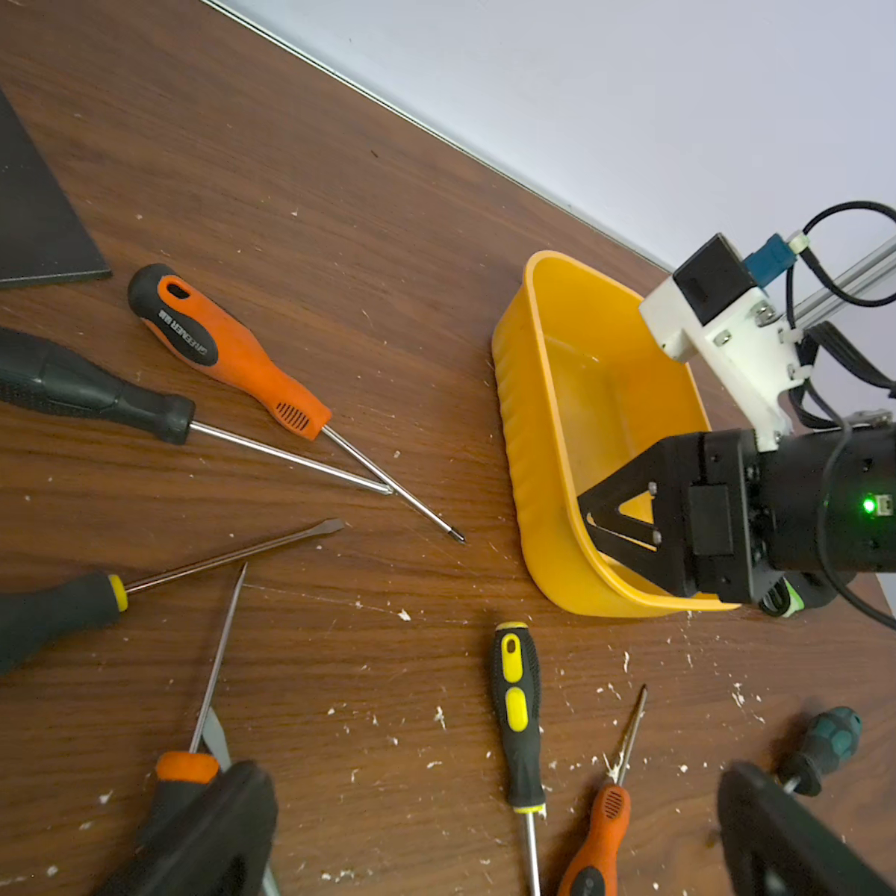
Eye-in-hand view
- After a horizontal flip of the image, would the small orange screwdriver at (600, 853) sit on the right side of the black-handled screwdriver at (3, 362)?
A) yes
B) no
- B) no
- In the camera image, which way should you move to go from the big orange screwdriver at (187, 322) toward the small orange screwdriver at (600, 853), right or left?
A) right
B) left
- A) right
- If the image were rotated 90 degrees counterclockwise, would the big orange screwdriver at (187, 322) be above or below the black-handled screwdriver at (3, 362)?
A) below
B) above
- B) above
